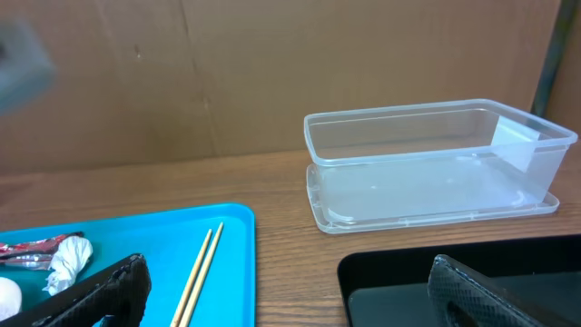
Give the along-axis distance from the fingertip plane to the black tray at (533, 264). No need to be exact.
About 16cm.
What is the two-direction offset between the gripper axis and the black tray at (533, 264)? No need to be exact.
Move the gripper 25cm to the right and 15cm down.
